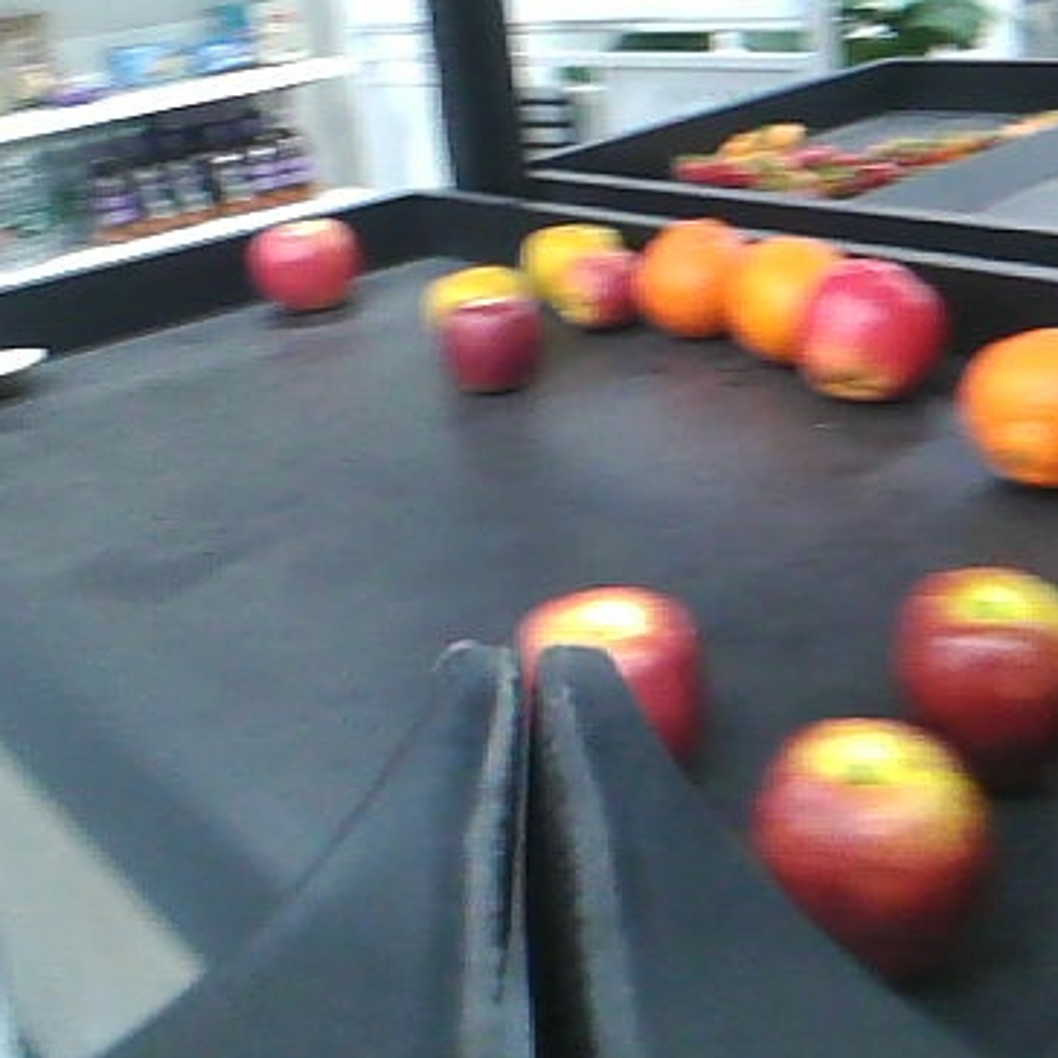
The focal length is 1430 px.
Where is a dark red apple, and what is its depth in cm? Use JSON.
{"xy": [640, 629], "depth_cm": 58.0}
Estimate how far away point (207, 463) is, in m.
1.022
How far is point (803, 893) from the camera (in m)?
0.458
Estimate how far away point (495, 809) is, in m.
0.090
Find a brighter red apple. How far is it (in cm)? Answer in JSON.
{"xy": [873, 832], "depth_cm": 45.0}
